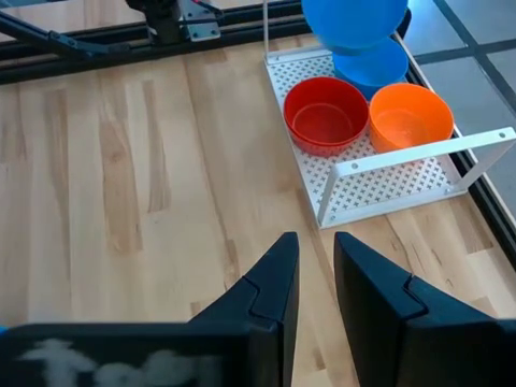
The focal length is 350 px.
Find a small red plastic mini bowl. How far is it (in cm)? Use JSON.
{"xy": [325, 105], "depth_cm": 53.8}
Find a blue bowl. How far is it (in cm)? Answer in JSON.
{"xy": [350, 23], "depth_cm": 44.0}
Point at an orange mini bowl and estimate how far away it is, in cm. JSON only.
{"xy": [411, 114], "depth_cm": 53.4}
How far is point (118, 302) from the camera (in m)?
0.406
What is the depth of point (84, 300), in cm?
40.5
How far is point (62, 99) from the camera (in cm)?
53.8
